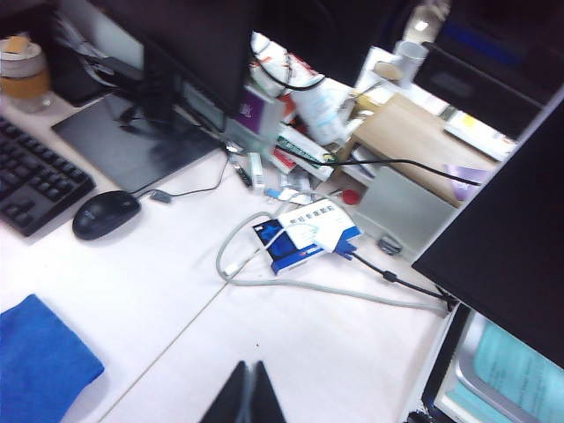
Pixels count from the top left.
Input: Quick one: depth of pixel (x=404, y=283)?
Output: 28.3 in, roughly.
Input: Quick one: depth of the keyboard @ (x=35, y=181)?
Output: 25.4 in, roughly.
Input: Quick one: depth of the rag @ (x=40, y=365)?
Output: 19.9 in, roughly.
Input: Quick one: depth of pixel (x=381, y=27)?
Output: 23.1 in, roughly.
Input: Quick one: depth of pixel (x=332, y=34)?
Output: 25.0 in, roughly.
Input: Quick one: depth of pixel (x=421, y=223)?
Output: 27.5 in, roughly.
